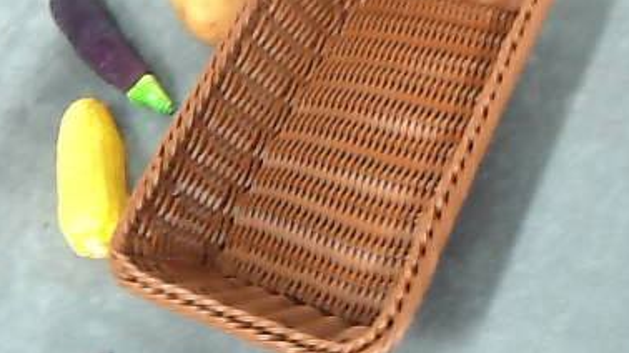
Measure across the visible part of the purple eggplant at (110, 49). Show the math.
Actual size: about 3.3 cm
Opposite edges: (90, 64), (127, 38)
Apparent size = sqrt((127 - 90)^2 + (64 - 38)^2) = 45 px
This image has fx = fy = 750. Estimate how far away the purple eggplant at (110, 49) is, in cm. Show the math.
Depth = focal length * actual size / apparent size = 750 * 3.3 / 45 = 55.0 cm
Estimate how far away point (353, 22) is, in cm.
52.0
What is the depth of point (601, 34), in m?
0.461
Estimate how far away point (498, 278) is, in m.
0.417
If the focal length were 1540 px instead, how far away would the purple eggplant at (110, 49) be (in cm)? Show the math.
Depth = focal length * actual size / apparent size = 1540 * 3.3 / 45 = 112.9 cm
